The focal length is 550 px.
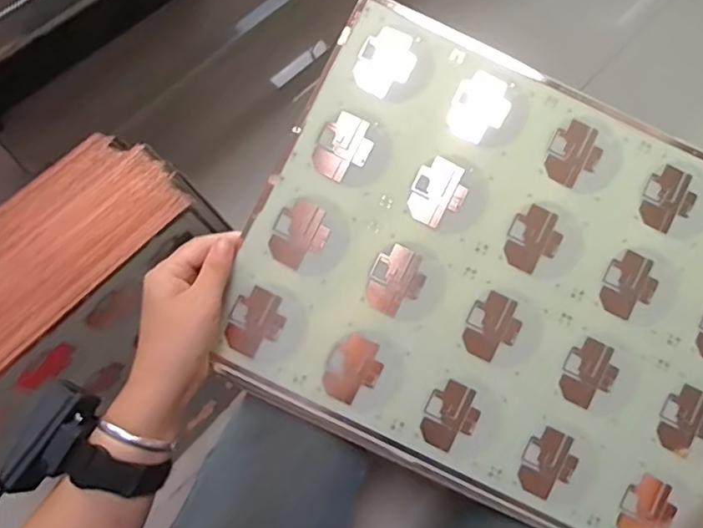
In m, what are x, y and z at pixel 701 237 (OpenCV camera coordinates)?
(0.290, -0.021, 0.415)

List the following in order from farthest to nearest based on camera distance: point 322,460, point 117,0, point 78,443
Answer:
point 117,0 → point 322,460 → point 78,443

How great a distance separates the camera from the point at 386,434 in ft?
1.491

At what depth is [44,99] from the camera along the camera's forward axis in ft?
3.976

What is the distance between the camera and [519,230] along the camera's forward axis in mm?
438

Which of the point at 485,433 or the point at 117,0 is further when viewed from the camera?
the point at 117,0

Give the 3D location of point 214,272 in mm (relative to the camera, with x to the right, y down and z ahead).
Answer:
(-101, 5, 445)

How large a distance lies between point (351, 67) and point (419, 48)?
5.9 centimetres

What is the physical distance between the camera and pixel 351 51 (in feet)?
1.487

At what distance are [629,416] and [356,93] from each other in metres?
0.346

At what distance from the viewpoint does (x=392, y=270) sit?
45.3 cm

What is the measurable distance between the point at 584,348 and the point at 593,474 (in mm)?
100

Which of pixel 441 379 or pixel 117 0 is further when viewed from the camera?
pixel 117 0

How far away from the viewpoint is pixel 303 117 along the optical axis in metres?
0.458

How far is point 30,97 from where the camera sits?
3.922ft

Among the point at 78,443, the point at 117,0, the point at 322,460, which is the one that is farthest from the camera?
the point at 117,0

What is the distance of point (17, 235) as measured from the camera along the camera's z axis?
614 mm

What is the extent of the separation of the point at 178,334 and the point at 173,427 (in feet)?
0.226

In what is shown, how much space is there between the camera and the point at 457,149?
0.445 metres

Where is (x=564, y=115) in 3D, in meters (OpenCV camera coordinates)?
(0.178, -0.124, 0.430)

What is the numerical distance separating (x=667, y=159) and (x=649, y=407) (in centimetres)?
20.5

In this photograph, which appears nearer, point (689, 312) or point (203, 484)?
point (689, 312)

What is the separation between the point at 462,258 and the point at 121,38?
3.593ft
